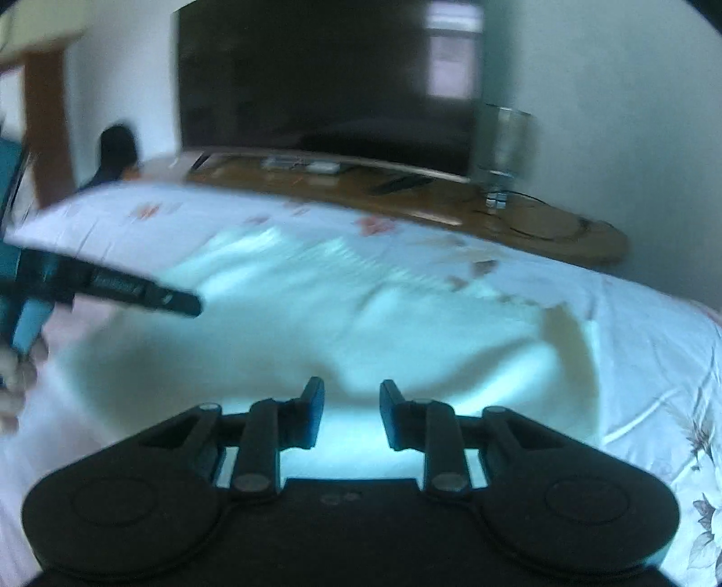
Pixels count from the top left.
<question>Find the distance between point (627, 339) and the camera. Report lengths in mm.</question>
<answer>244</answer>
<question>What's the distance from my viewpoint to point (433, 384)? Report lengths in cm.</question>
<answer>20.3</answer>
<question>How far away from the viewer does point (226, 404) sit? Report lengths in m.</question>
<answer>0.183</answer>
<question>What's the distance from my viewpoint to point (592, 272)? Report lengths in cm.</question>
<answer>36.2</answer>
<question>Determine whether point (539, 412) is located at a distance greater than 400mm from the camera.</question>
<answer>no</answer>
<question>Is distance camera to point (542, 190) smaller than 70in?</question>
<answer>yes</answer>
